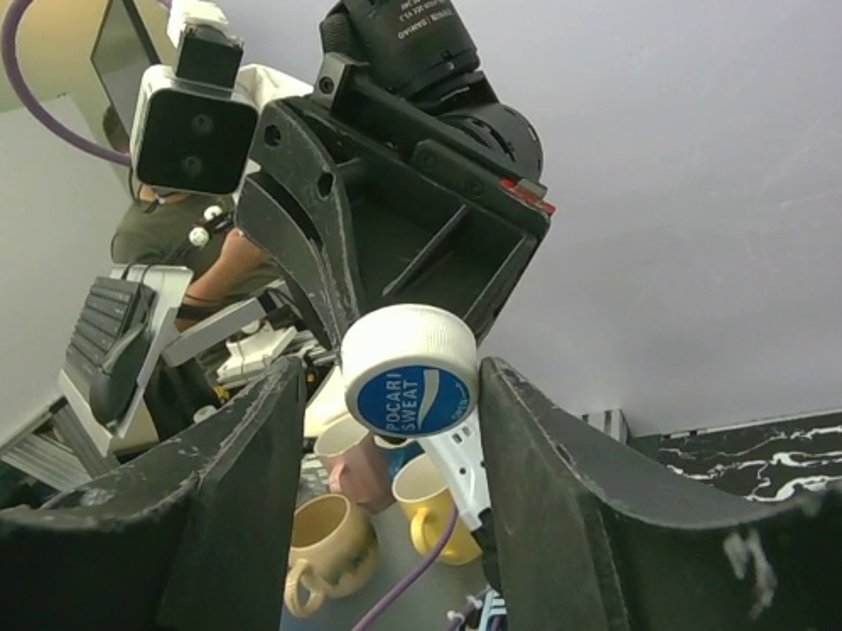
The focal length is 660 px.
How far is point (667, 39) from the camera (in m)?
0.640
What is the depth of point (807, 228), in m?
0.670
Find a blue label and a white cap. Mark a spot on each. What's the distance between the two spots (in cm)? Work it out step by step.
Blue label: pixel (410, 400), depth ≈ 14.3 cm
White cap: pixel (410, 365), depth ≈ 13.5 cm
Offset across the image ≈ 0.9 cm
Depth offset = 14.3 - 13.5 = 0.8 cm
Straight-line distance = √(offset across the image² + depth offset²) = √(0.9² + 0.8²) = 1.2 cm
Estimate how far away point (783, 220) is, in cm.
67.5
